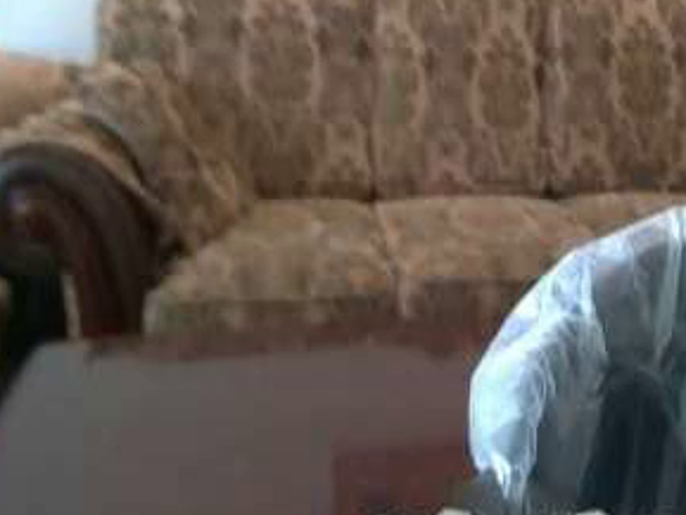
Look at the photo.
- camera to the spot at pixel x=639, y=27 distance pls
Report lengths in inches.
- 91.8 in
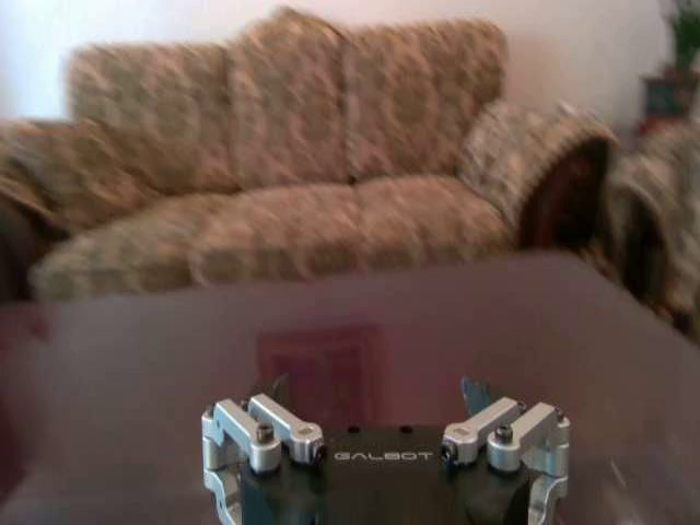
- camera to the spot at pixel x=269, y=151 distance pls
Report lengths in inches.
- 67.5 in
